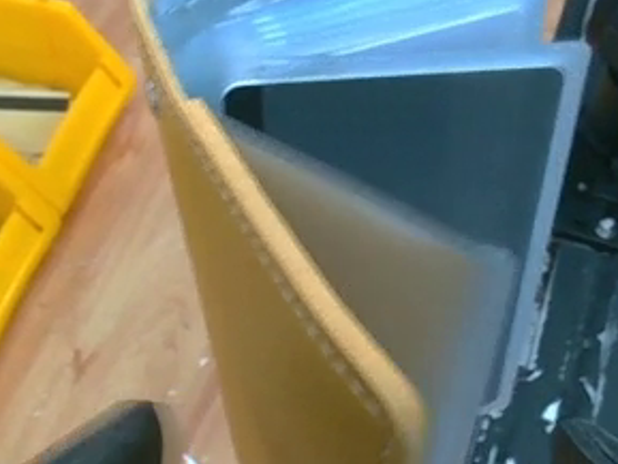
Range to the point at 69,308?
21.8 inches
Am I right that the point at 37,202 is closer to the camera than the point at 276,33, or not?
nope
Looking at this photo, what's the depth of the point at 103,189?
23.9 inches
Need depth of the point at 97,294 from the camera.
22.1 inches
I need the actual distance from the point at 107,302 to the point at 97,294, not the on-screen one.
0.4 inches
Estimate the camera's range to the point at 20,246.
21.0 inches
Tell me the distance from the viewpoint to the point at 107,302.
22.0 inches
